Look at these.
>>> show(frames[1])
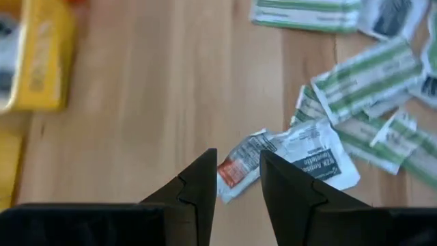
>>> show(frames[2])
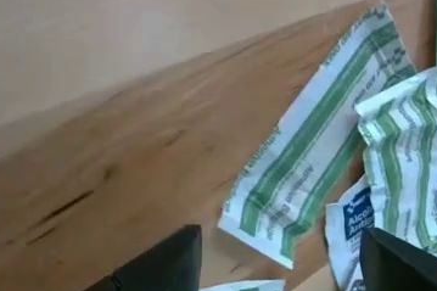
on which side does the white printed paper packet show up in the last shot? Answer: Right
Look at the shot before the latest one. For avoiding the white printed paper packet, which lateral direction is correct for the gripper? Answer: Left
